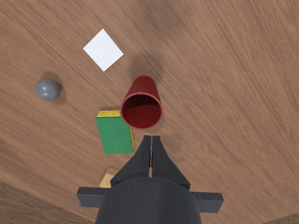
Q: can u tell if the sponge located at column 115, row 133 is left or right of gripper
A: It's left for the sponge located at column 115, row 133.
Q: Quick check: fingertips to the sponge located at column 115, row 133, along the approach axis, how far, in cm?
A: Something like 16.0 centimeters.
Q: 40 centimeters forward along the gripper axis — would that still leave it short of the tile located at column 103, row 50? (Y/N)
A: N
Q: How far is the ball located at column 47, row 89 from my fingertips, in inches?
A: I'd put it at 9.6 inches.
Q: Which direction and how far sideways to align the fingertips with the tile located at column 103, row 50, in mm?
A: Maybe 90 millimeters to the left.
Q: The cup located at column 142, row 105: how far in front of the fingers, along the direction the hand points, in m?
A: Looks like 0.156 meters.
